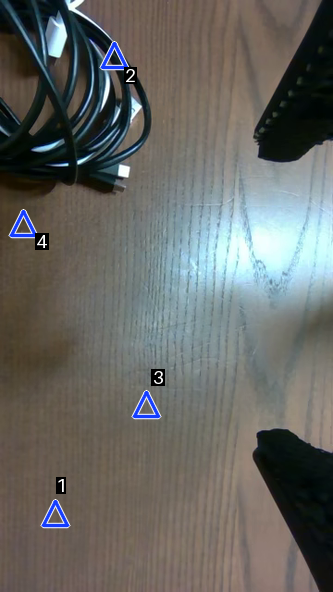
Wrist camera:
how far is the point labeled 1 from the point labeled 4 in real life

18.3 centimetres

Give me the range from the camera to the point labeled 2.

17.8 centimetres

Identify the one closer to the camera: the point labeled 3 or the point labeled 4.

the point labeled 4

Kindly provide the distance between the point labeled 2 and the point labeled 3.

22.2 centimetres

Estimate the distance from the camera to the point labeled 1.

19.0 centimetres

